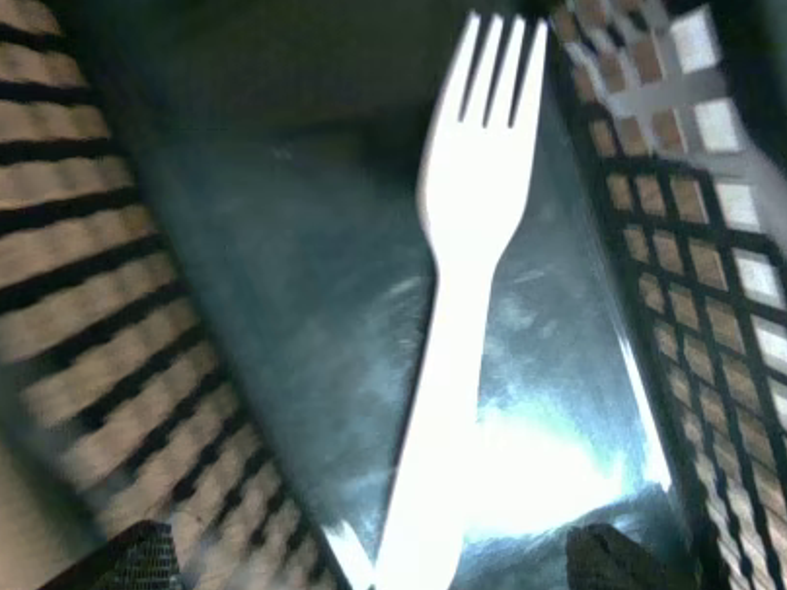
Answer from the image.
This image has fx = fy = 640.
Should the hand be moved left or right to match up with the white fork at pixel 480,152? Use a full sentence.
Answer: To center on the white fork at pixel 480,152, the arm must translate right.
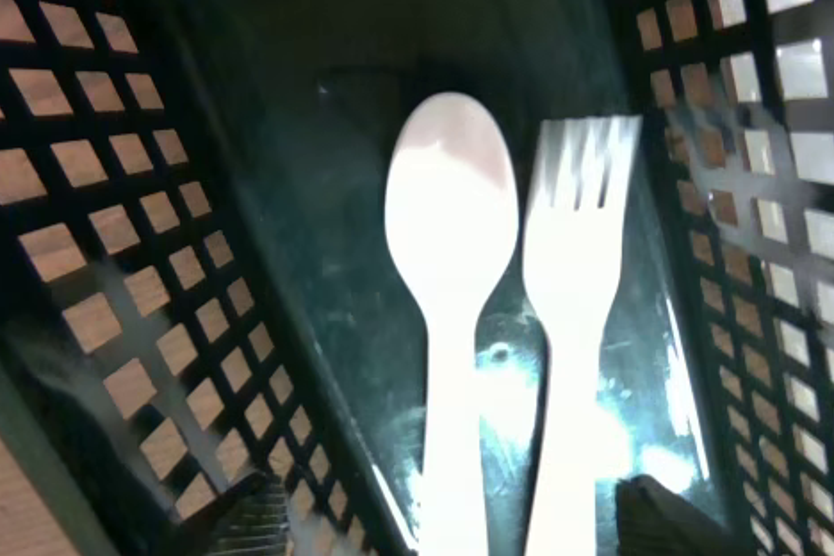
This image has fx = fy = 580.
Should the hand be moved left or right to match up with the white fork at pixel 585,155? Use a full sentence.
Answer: To center on the white fork at pixel 585,155, the arm must translate right.
